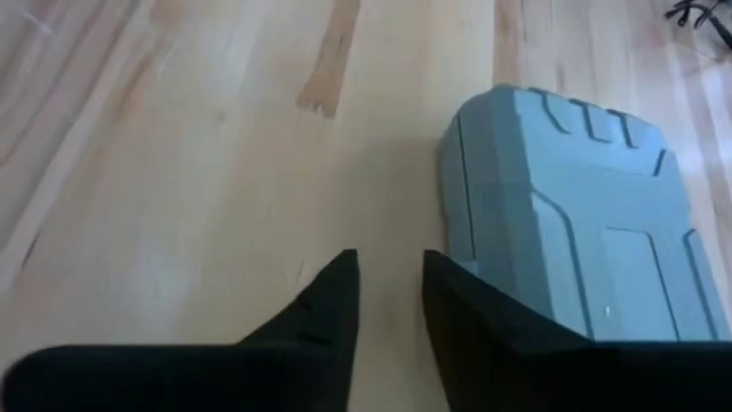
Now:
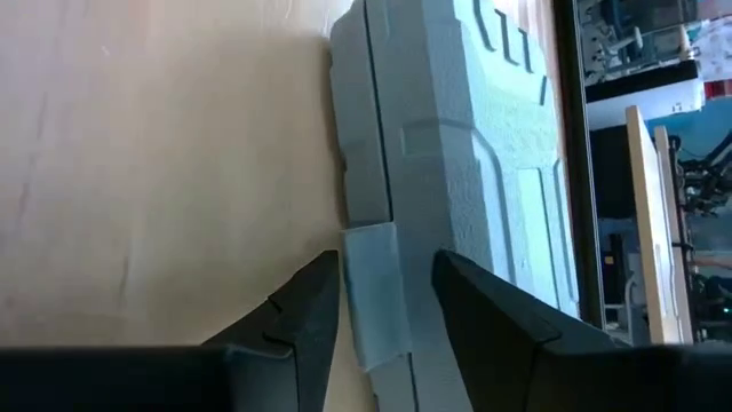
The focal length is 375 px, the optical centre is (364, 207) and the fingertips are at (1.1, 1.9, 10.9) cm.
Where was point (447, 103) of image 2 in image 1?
[508, 173]
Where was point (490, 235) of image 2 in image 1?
[547, 272]
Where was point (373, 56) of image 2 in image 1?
[463, 145]
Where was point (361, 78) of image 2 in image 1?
[457, 160]
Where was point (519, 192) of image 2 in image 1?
[606, 247]
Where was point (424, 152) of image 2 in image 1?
[494, 208]
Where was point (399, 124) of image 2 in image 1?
[479, 190]
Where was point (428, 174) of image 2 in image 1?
[496, 223]
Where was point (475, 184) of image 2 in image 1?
[532, 230]
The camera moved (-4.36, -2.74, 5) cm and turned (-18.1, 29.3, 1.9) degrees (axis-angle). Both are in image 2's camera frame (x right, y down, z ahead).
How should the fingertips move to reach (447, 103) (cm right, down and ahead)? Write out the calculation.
Same point in image 1: (508, 173)
Lens distortion: small
Without the rotation = (508, 173) rotated by (18.1, -29.3, -1.9) degrees = (308, 47)
Shift in x = 308 - 447 = -139 px
Pixels from centre = 308 - 364 = -56 px
Depth = (focal length * move right - pixels from centre * move ahead) / shift = (375 * (-4.36) - (-56) * 5) / (-139) = (-1635 - (-280)) / (-139) = -1355 / (-139) = 9.7 cm
Right of the camera = (x - centre x) * depth / focal length = (447 - 364) * 9.7 / 375 = 2.1 cm
Down from the camera = (y - centre y) * depth / focal length = (103 - 207) * 9.7 / 375 = -2.7 cm
From the fingertips = (right, down, depth) - fingertips = (2.1, -2.7, 9.7) - (1.1, 1.9, 10.9) = (1.0, -4.6, -1.2) cm
Between the fingers? no
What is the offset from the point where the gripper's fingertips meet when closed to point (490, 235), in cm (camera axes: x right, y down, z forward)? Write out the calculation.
Same point in image 1: (547, 272)
Lens distortion: small
Without the rotation = (547, 272) rotated by (18.1, -29.3, -1.9) degrees = (341, 147)
Shift in x = 341 - 490 = -149 px
Pixels from centre = 341 - 364 = -23 px
Depth = (focal length * move right - pixels from centre * move ahead) / shift = (375 * (-4.36) - (-23) * 5) / (-149) = (-1635 - (-115)) / (-149) = -1520 / (-149) = 10.2 cm
Right of the camera = (x - centre x) * depth / focal length = (490 - 364) * 10.2 / 375 = 3.4 cm
Down from the camera = (y - centre y) * depth / focal length = (235 - 207) * 10.2 / 375 = 0.8 cm
From the fingertips = (right, down, depth) - fingertips = (3.4, 0.8, 10.2) - (1.1, 1.9, 10.9) = (2.3, -1.1, -0.7) cm
Between the fingers? maybe
